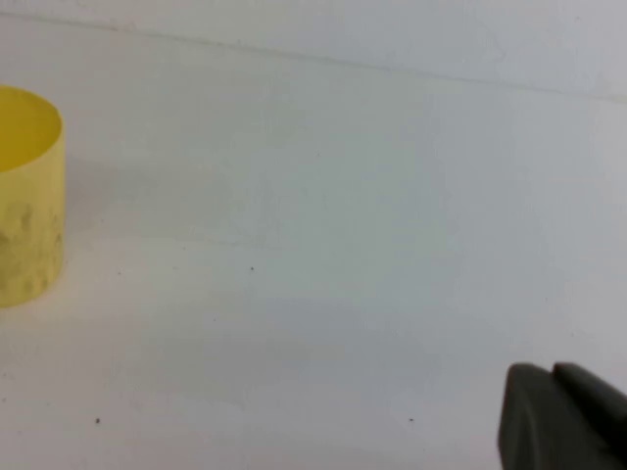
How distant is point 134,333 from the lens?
291 mm

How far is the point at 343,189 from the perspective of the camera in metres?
0.413

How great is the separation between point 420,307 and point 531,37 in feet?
1.152

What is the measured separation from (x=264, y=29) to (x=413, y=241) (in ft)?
0.916

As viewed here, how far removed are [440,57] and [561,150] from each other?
0.486 feet

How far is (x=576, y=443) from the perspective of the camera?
86 mm

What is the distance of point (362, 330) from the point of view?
0.317 m

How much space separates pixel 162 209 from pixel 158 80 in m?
0.169

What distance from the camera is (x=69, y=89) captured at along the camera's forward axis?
0.454 metres

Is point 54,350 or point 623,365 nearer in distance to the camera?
point 54,350

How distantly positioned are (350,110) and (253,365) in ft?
0.920

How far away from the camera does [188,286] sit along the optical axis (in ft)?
1.052

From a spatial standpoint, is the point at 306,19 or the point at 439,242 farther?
the point at 306,19

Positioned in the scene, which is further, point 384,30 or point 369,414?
point 384,30

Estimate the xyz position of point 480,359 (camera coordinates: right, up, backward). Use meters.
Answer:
(0.089, -0.059, -0.316)

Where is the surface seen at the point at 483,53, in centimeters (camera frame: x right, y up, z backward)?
(16.3, 18.5, -56.9)

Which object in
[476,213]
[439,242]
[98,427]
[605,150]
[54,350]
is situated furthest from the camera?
[605,150]

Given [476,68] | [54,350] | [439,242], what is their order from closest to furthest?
[54,350] → [439,242] → [476,68]

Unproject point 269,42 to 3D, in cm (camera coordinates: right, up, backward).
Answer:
(-3.9, 19.1, -55.5)

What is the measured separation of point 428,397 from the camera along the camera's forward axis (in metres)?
0.292

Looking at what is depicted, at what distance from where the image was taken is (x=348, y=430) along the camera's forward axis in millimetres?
271

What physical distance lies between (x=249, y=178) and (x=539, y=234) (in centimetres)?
20.2

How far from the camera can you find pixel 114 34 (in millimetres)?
534
